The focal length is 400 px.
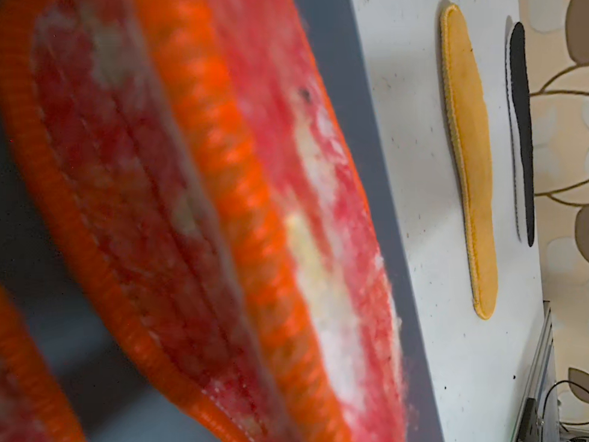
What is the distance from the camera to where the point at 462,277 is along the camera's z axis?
298 mm

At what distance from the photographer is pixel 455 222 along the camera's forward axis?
291 millimetres

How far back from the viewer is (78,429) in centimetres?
8.6

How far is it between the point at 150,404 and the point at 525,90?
1.625 feet

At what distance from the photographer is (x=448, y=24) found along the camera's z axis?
0.277 metres

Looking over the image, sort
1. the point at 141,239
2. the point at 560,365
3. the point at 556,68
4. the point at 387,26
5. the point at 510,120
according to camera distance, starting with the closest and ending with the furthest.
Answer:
the point at 141,239
the point at 387,26
the point at 510,120
the point at 556,68
the point at 560,365

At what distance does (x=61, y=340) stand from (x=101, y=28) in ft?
0.215

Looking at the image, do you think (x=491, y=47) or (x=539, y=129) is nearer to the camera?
(x=491, y=47)

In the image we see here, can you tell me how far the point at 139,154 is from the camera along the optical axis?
0.109 m

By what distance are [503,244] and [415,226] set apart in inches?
8.22

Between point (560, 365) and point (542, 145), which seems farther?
point (560, 365)

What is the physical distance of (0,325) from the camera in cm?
8.0

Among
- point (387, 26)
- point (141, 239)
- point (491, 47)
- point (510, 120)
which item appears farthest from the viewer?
point (510, 120)

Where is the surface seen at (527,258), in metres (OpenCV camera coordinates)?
(0.306, 0.044, 0.475)

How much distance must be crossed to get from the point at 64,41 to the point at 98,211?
3.3cm

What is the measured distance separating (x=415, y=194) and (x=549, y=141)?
0.443m

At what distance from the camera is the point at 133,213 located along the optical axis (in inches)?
4.22

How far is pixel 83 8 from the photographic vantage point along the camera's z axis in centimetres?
10.4

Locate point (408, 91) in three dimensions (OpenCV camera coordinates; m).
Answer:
(0.069, -0.072, 0.240)

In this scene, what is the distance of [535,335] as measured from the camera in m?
0.495

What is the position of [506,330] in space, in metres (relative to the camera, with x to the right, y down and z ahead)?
(0.230, 0.110, 0.391)

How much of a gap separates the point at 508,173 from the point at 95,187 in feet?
1.379

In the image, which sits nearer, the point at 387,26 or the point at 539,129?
the point at 387,26
